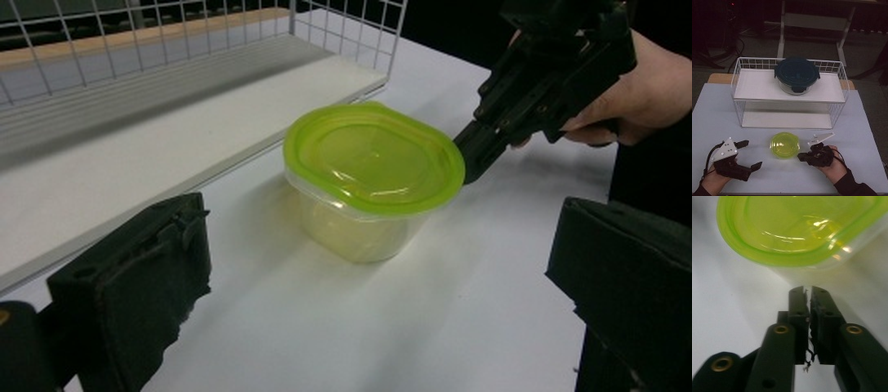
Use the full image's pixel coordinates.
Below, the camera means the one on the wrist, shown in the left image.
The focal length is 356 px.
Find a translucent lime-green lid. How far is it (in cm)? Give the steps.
Location: (372, 155)
Endpoints: (297, 120), (451, 197)
Size in the image = √((451 - 297)² + (197 - 120)²) = 172 px
True size ≈ 10.1 cm
Distance from the camera = focal length · true size / size in the image = 356 · 10.1 / 172 = 20.9 cm
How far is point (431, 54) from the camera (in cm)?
53.6
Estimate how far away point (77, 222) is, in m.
0.198
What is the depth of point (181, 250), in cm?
7.1
